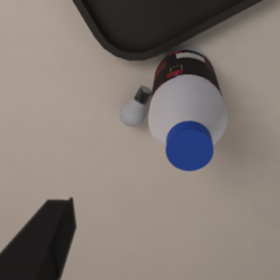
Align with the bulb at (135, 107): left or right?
left
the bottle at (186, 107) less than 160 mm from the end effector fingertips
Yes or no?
Yes.
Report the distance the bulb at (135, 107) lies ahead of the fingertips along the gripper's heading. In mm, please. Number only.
231
